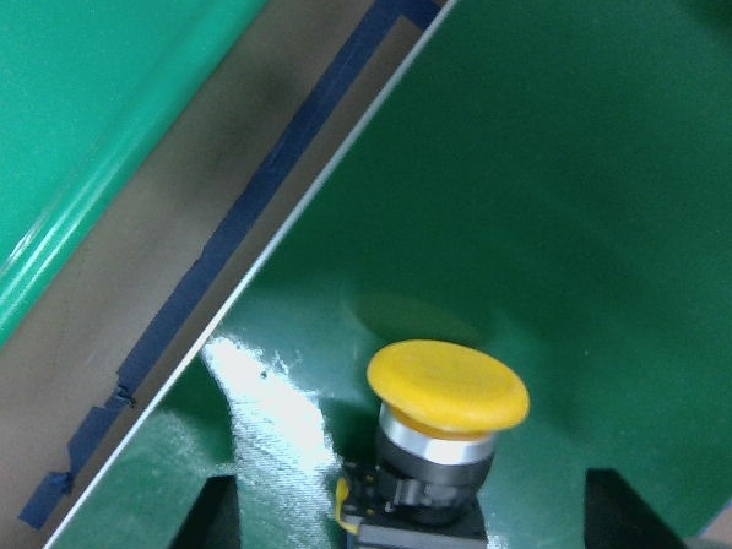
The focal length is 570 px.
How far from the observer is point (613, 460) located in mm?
163

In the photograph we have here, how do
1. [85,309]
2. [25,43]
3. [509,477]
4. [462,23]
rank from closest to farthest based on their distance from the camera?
[462,23]
[509,477]
[25,43]
[85,309]

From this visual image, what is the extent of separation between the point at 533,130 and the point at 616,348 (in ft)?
0.210

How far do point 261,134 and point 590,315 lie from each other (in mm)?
127

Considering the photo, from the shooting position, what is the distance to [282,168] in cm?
20.8

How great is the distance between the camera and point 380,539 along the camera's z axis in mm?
146

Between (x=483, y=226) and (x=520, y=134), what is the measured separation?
25 mm

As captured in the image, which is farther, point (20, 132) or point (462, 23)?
point (20, 132)

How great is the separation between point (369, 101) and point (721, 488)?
167mm

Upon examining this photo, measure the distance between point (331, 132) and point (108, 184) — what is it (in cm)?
7.7

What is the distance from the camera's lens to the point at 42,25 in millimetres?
191

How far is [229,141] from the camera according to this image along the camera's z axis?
20.5cm

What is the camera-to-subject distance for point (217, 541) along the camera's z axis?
125 millimetres

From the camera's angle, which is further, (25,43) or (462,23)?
(25,43)

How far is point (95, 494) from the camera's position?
0.509ft

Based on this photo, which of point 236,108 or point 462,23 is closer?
point 462,23

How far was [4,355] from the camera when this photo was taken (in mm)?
214

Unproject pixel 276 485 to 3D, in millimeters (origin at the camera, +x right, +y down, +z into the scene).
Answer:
(-25, 59, 159)

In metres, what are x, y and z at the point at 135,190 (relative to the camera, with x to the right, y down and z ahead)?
(-0.083, -0.030, 0.206)

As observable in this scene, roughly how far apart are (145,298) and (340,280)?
0.101 m

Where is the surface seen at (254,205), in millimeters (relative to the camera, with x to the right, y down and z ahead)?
(-41, -25, 210)

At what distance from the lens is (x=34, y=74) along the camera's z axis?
0.194 metres

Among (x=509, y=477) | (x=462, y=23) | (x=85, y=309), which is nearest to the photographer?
(x=462, y=23)
